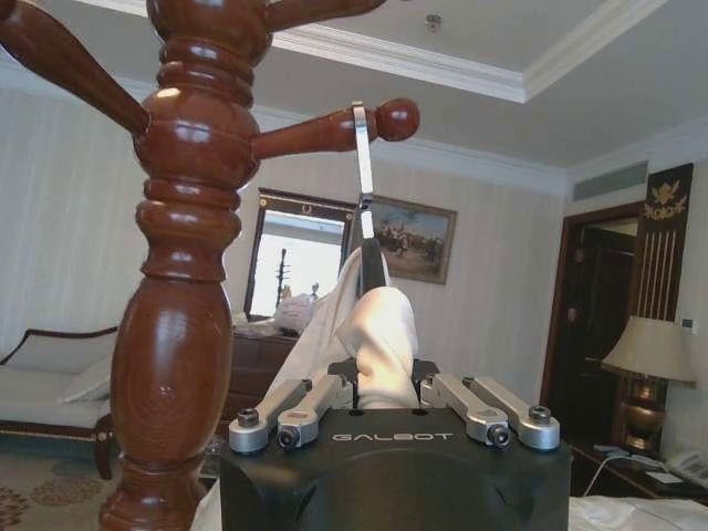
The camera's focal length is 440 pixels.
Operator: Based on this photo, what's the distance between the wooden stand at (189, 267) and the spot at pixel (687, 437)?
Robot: 2.94 m
